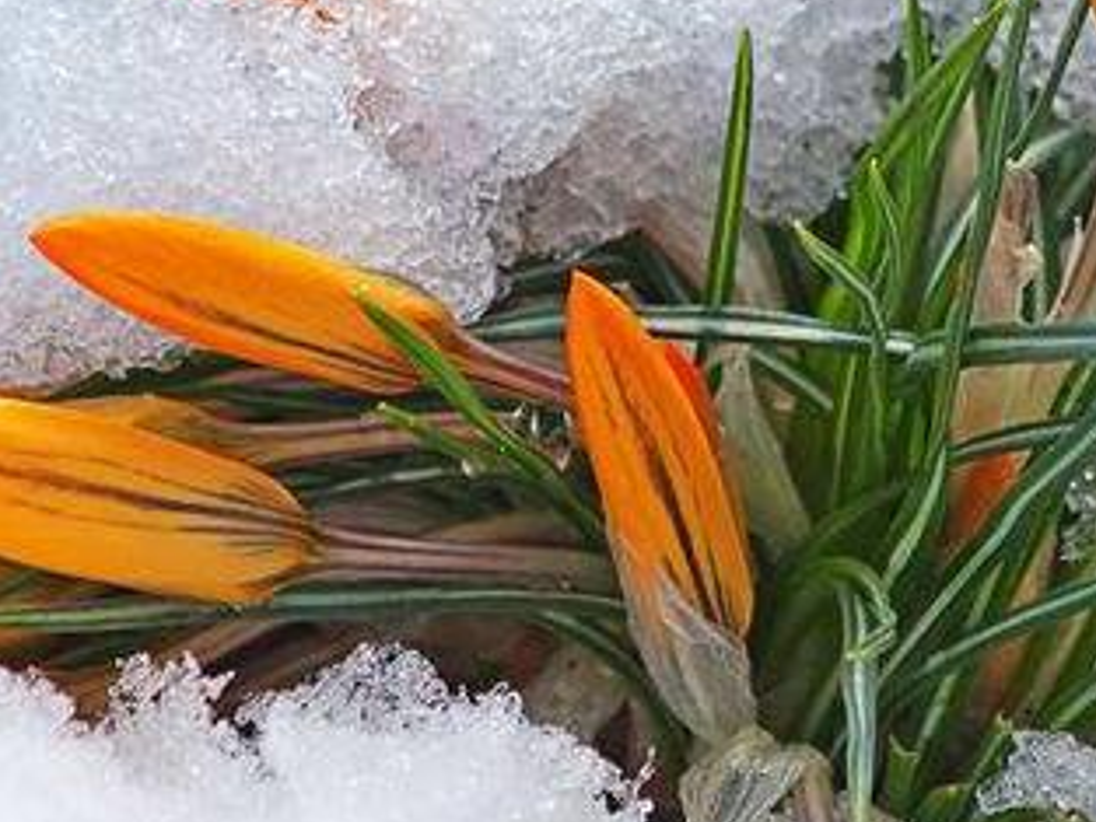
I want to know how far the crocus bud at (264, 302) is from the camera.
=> 29.7 cm
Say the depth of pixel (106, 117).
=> 32.2 cm
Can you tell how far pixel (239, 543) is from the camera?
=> 30.3 cm
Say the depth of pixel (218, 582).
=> 30.3 cm
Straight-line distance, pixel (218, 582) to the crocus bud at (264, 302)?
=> 2.0 cm
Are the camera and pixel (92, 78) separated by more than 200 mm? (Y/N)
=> Y
